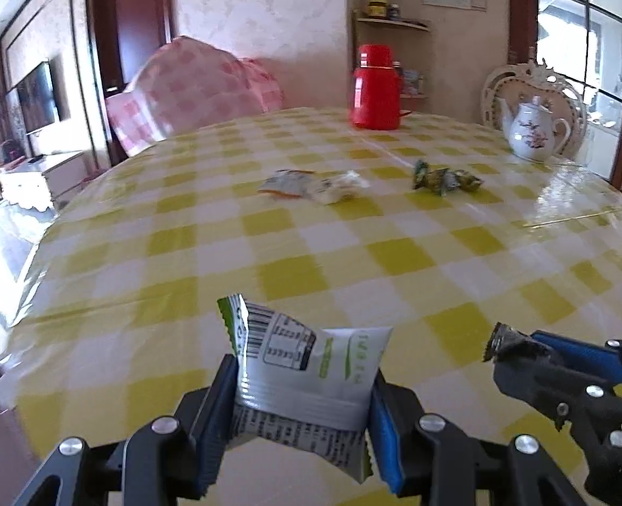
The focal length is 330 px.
how much further back is the white teapot at (533, 136) compared to the yellow checked table at (355, 262)
Answer in mm.
Answer: 311 mm.
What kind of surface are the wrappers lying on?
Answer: A yellow and white checked tablecloth
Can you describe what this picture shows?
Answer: A robot gripper holds a small white and green packet over a table with a checked cloth, with wrappers, a red flask and a white teapot further back.
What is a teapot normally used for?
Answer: Brewing and pouring tea
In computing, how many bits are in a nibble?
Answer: Four bits
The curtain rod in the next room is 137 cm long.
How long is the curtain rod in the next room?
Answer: 137 cm
